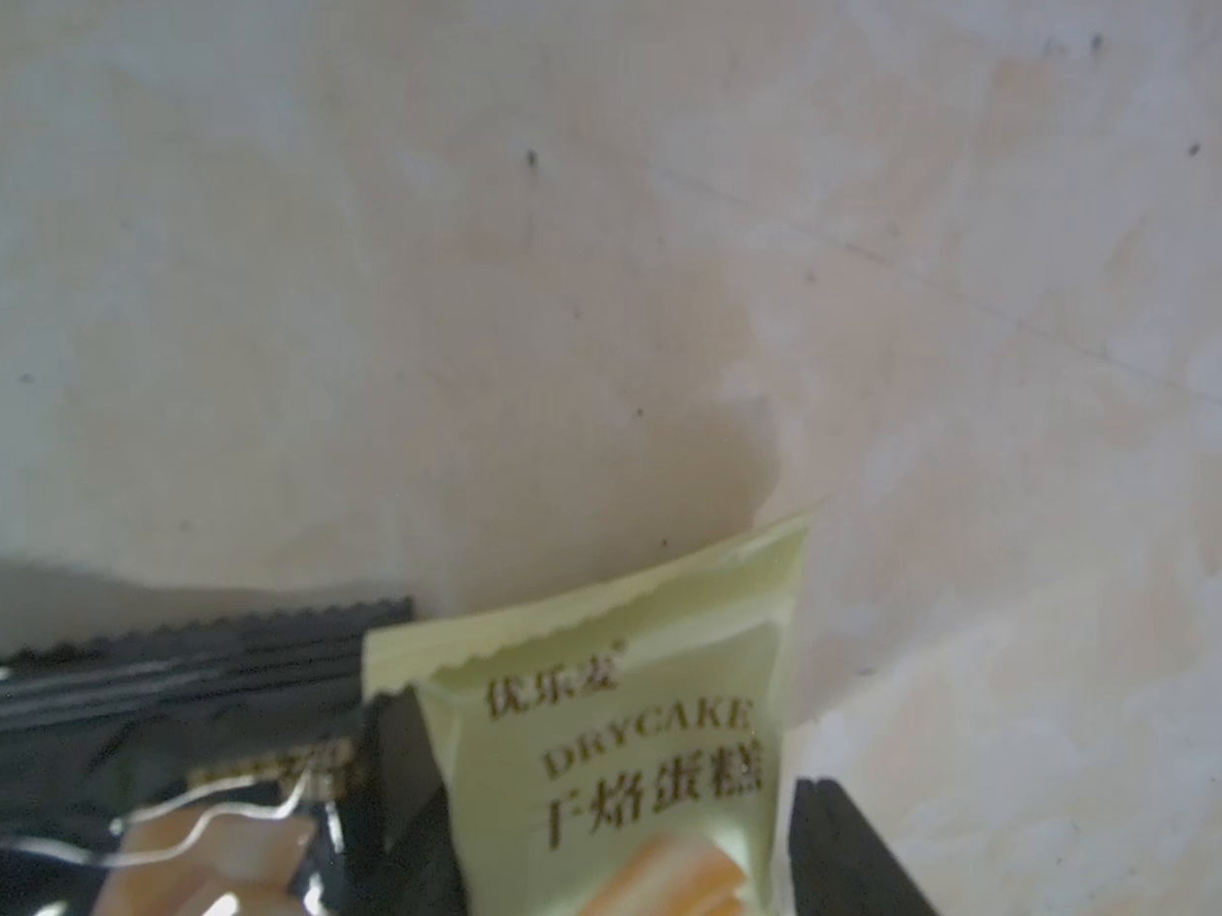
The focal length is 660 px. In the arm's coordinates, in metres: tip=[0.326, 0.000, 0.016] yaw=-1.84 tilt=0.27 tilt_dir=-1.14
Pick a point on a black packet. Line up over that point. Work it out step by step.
Black packet: at (121, 711)
Going straight down, the gripper lands at: (647, 781)
Gap right in the image ≈ -0.062 m
Gap up in the image ≈ 0.022 m
Image right, in the arm's axes = (cos(yaw), sin(yaw)) = (cos(-1.84), sin(-1.84)) = (-0.266, -0.964)
Image up, in the arm's axes = (-sin(yaw), cos(yaw)) = (0.964, -0.266)
Move = gap right × image right + gap up × image up = -0.062 × (-0.266, -0.964) + 0.022 × (0.964, -0.266) = (0.038, 0.054) m
New position = tip + move = (0.326, 0.000) + (0.038, 0.054) = (0.364, 0.054) m
Distance to move = √(0.038² + 0.054²) = 0.066 m
Lined up before moving (within 0.02 m)? 0.066 ≥ 0.02, so no
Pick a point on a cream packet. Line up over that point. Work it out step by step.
Cream packet: at (591, 670)
Going straight down, the gripper lands at: (647, 781)
Gap right in the image ≈ -0.009 m
Gap up in the image ≈ 0.026 m
Image right, in the arm's axes = (cos(yaw), sin(yaw)) = (cos(-1.84), sin(-1.84)) = (-0.266, -0.964)
Image up, in the arm's axes = (-sin(yaw), cos(yaw)) = (0.964, -0.266)
Move = gap right × image right + gap up × image up = -0.009 × (-0.266, -0.964) + 0.026 × (0.964, -0.266) = (0.027, 0.002) m
New position = tip + move = (0.326, 0.000) + (0.027, 0.002) = (0.353, 0.002) m
Distance to move = √(0.027² + 0.002²) = 0.027 m
Lined up before moving (within 0.02 m)? 0.027 ≥ 0.02, so no
